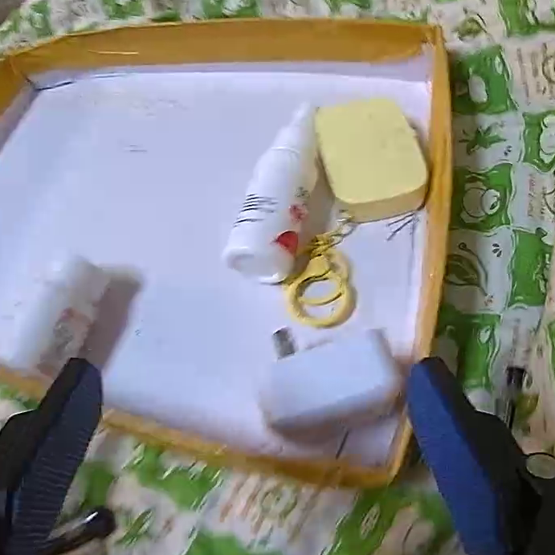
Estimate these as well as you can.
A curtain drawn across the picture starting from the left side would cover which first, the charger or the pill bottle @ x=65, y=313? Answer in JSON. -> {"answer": "the pill bottle"}
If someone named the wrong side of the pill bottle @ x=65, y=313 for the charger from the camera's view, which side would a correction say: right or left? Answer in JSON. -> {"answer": "right"}
